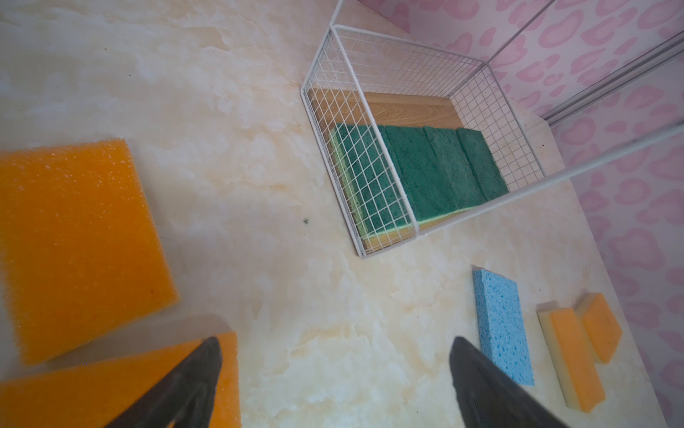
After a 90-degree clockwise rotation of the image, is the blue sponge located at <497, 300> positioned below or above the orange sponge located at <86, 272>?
below
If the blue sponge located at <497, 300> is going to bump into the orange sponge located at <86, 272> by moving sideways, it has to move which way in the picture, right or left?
left
